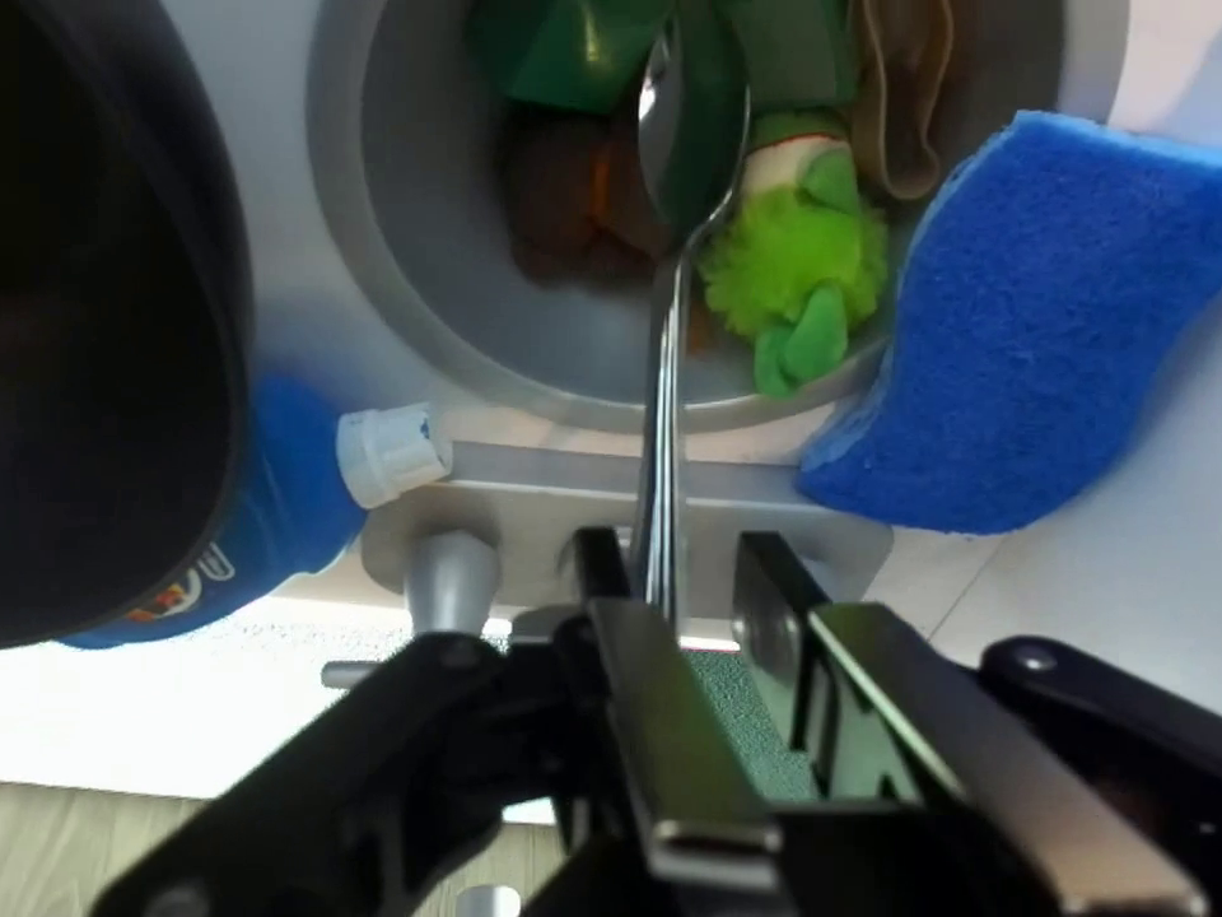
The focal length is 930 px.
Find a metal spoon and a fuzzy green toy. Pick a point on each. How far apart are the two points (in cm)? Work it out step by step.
Metal spoon: pixel (696, 91), depth: about 22.3 cm
Fuzzy green toy: pixel (793, 265), depth: about 23.0 cm
Gap in the image plane: about 4.7 cm
Depth gap = 23.0 - 22.3 = 0.7 cm
Straight-line distance = sqrt(gap in the image plane^2 + depth gap^2) = sqrt(4.7^2 + 0.7^2) = 4.8 cm
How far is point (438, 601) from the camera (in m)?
0.256
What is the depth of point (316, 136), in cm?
20.2
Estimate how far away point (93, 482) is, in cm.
17.9
